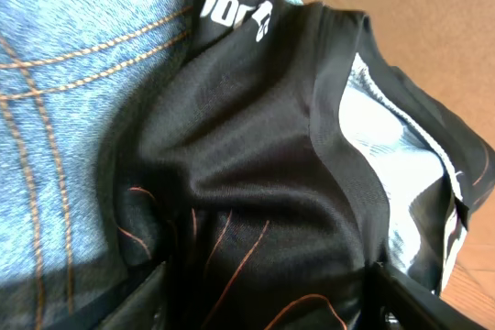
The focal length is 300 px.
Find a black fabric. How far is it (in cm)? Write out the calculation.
Location: (250, 200)
Edges: (166, 87), (374, 262)
Apparent size = sqrt((374 - 166)**2 + (262 - 87)**2) = 272 px
Actual size ~ 7.9 cm
Distance = focal length * actual size / apparent size = 300 * 7.9 / 272 = 8.7 cm
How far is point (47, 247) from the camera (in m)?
0.08
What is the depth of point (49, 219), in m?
0.08
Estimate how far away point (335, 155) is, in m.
0.09
